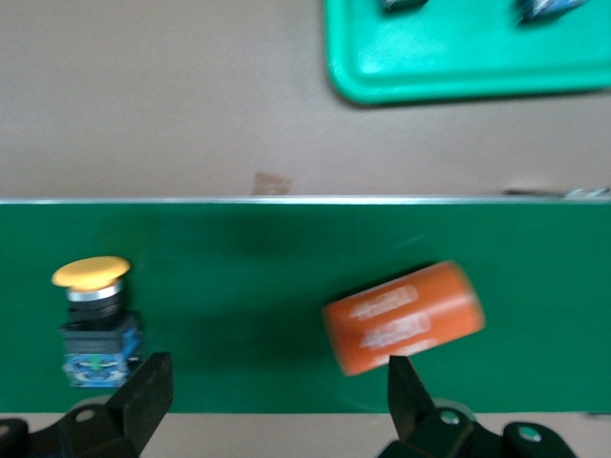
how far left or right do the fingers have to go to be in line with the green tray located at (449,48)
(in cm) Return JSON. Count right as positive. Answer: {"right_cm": 11.9}
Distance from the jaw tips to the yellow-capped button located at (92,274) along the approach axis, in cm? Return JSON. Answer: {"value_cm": 5.8}
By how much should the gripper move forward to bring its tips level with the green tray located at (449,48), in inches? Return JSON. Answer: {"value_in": 5.3}
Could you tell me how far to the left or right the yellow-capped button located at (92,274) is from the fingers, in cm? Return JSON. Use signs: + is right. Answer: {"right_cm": -11.6}
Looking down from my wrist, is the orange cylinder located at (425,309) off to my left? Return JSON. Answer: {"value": false}
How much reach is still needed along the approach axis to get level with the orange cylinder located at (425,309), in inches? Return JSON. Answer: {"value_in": 1.9}
